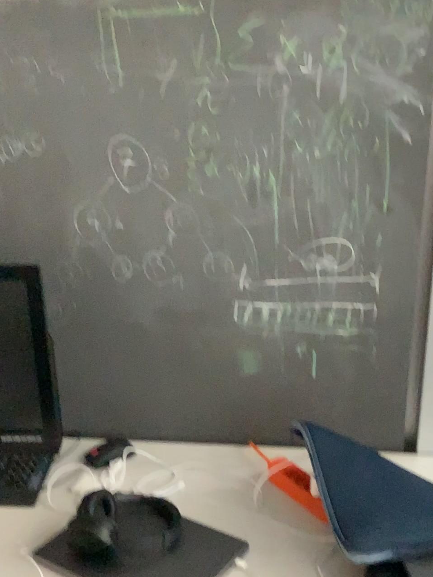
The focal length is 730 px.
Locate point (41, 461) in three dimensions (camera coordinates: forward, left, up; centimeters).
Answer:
(146, 36, -35)

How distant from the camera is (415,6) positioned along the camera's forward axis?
1260mm

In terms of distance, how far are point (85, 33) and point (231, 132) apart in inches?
12.5

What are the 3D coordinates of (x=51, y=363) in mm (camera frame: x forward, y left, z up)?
(1596, 362, -164)

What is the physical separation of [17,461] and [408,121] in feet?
3.28

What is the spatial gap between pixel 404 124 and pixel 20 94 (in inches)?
28.3

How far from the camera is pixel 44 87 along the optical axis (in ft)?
4.60

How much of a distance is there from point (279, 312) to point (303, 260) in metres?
0.12

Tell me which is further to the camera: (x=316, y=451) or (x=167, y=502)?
(x=167, y=502)

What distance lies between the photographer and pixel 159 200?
4.72ft

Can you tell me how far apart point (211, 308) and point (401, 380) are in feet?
1.38

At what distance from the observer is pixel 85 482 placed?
1427 millimetres

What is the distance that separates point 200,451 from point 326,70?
0.81m

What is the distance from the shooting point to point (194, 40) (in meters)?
1.33

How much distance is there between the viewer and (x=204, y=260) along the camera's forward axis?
1.47 meters

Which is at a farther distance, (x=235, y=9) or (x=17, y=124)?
(x=17, y=124)

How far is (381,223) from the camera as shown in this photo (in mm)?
1388

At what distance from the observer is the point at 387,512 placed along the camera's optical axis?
1109 mm

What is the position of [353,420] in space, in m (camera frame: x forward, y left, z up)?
(1.54, -0.29, -0.28)

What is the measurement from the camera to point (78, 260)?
1512 mm
